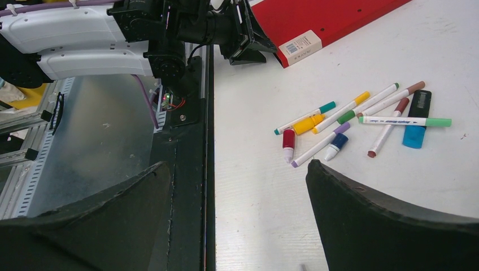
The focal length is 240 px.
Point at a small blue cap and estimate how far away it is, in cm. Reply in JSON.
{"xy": [414, 132], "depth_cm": 37.4}
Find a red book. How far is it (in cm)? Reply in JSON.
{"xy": [303, 25], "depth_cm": 53.7}
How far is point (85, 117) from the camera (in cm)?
66.8
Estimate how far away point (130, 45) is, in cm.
43.9
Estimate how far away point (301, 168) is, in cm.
42.1
